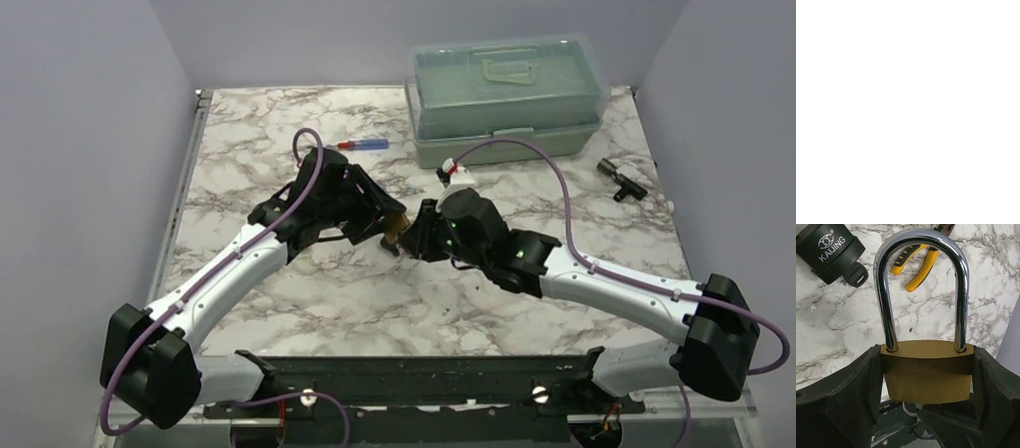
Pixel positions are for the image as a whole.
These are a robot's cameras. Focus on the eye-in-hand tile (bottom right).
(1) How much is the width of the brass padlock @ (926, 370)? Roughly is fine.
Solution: Approximately 2 in.
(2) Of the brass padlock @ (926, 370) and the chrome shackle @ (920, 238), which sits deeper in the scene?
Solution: The brass padlock.
